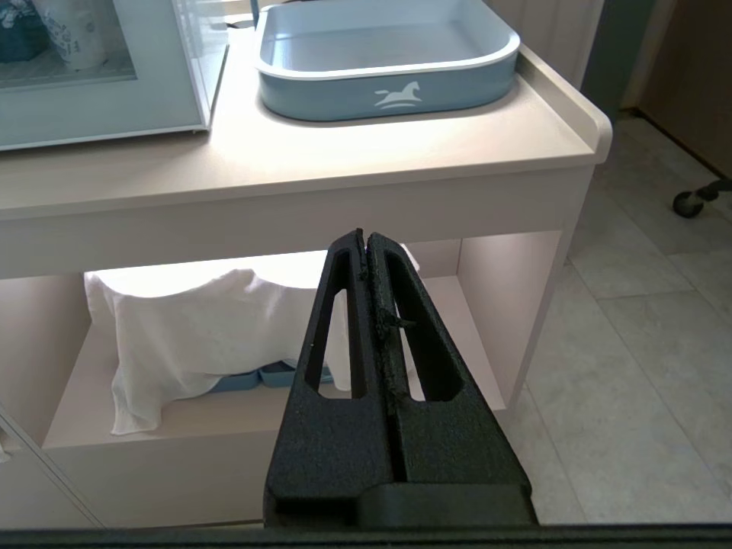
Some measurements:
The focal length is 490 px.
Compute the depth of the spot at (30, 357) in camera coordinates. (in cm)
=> 78.9 cm
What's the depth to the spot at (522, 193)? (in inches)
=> 21.9 in
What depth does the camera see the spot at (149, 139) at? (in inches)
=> 22.8 in
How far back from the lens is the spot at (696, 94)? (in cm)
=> 210.2 cm
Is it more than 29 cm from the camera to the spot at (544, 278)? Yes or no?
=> Yes
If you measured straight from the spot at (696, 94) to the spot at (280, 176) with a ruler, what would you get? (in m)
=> 2.220 m
